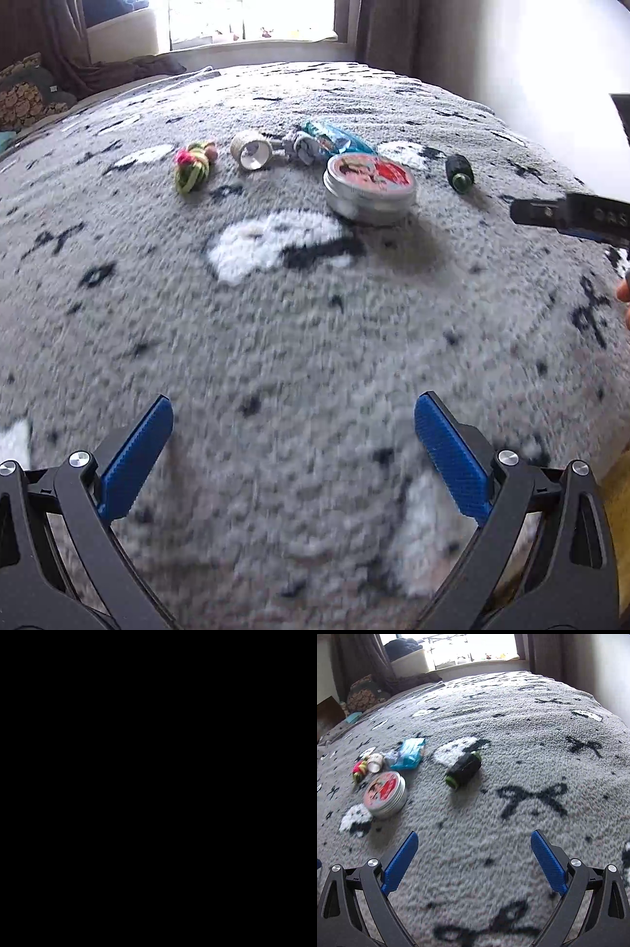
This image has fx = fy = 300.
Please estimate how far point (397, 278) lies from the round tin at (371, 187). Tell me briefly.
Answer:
~64 millimeters
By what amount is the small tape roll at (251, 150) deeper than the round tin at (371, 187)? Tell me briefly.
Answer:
Around 49 millimeters deeper.
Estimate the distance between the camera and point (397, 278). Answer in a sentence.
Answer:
Its depth is about 169 millimeters.
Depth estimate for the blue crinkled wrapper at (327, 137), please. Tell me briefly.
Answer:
Estimated at 243 millimeters.
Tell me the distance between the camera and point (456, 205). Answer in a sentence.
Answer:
I'd say 226 millimeters.
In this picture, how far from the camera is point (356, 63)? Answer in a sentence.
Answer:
It's roughly 927 millimeters from the lens.
